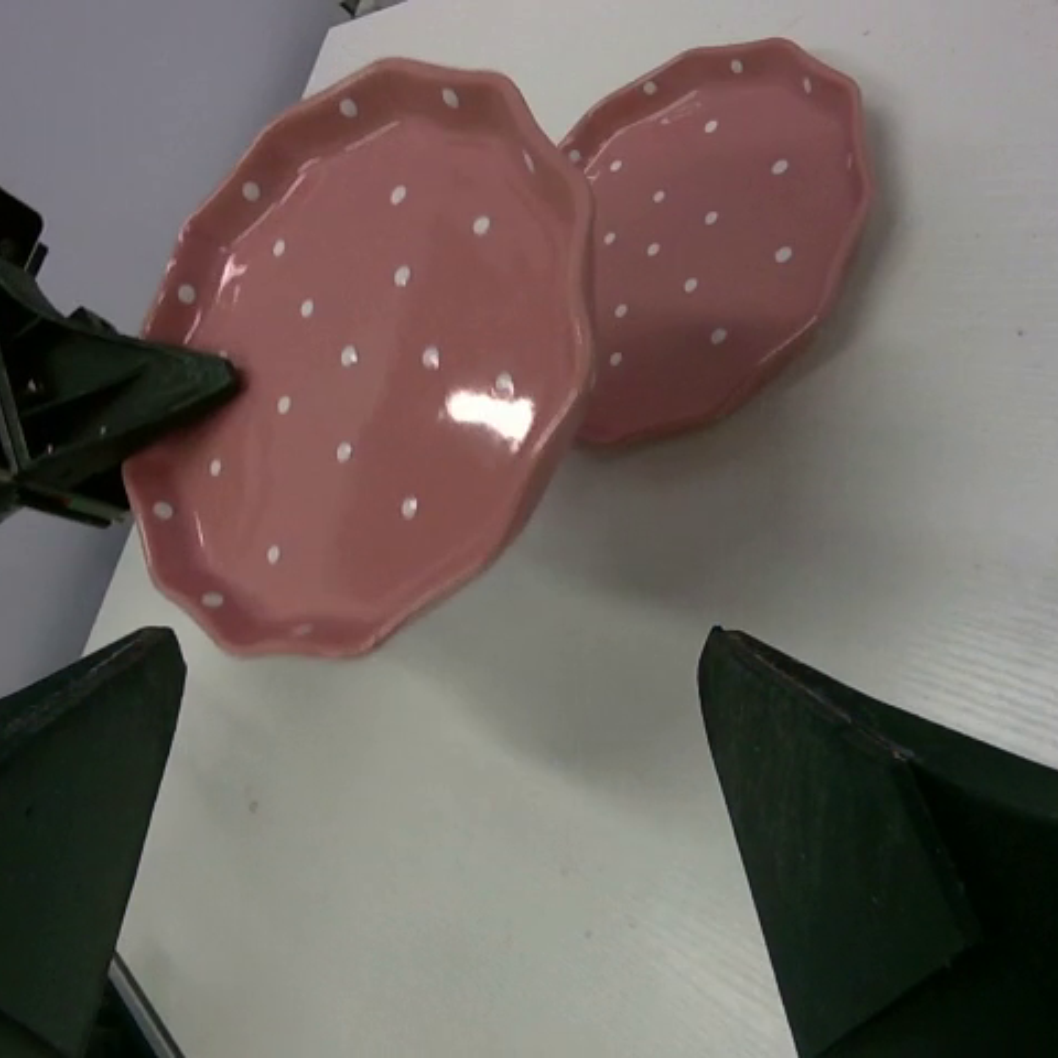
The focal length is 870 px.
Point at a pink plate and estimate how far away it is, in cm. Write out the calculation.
Location: (386, 265)
Opposite edges: (327, 653), (409, 62)
Size in the image = √((409 - 327)² + (653 - 62)²) = 597 px
Actual size ≈ 18.5 cm
Depth = focal length · actual size / size in the image = 870 · 18.5 / 597 = 27.0 cm
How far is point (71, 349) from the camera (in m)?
0.322
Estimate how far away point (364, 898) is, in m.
0.418
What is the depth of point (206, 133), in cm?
72.1
